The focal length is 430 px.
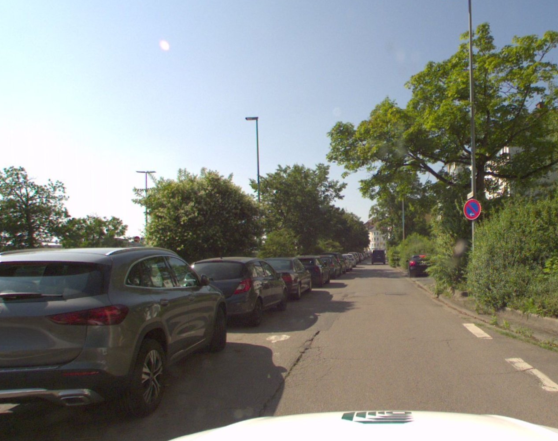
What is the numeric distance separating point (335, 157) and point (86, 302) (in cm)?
1395

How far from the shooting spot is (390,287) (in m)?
18.2

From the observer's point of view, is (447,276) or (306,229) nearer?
(447,276)

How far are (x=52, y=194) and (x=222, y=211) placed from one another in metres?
41.4

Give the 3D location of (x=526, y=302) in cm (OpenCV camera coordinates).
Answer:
(490, 158, 759)

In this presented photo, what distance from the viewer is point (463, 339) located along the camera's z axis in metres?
6.69

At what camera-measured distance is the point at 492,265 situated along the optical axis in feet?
30.6

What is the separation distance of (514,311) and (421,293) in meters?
7.59

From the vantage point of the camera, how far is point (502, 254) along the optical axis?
30.6 ft

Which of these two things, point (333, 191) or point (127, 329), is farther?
point (333, 191)

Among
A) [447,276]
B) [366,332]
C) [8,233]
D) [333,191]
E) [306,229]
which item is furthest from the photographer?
[8,233]

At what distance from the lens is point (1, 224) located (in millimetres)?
42399

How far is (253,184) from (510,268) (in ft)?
84.9

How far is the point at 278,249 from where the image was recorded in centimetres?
2768

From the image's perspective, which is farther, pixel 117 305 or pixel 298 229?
pixel 298 229

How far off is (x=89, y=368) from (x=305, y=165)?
106 ft

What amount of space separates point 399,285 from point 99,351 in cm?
1748

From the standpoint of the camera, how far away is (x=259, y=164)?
28.8m

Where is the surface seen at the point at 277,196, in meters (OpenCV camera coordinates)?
(0.17, -1.85, 34.77)

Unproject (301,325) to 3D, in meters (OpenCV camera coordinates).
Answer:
(0.54, 2.22, 9.18)

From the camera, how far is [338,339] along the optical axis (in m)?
7.36

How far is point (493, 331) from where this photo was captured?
287 inches

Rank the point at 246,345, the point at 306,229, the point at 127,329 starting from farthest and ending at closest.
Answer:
1. the point at 306,229
2. the point at 246,345
3. the point at 127,329
